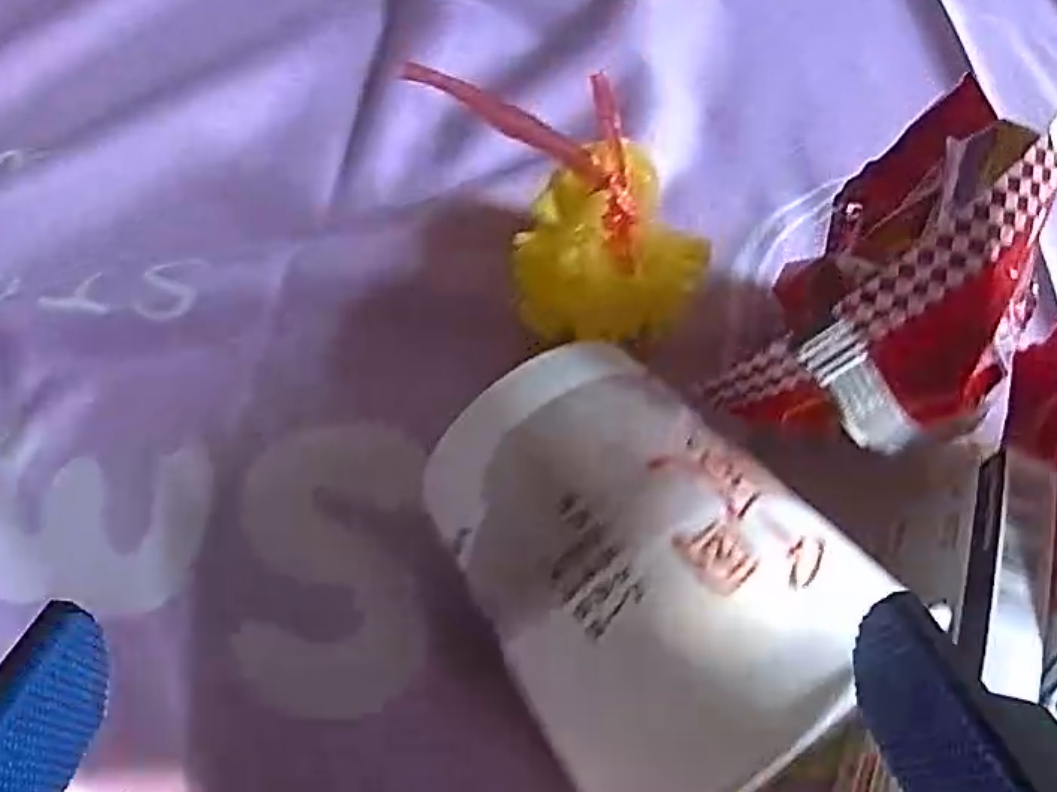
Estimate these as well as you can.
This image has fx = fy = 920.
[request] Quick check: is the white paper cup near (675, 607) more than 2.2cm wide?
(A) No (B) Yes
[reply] B
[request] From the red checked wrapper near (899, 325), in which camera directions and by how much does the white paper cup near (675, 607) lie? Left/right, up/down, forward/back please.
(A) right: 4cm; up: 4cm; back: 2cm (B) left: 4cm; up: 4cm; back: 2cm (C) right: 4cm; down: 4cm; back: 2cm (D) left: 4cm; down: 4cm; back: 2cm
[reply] D
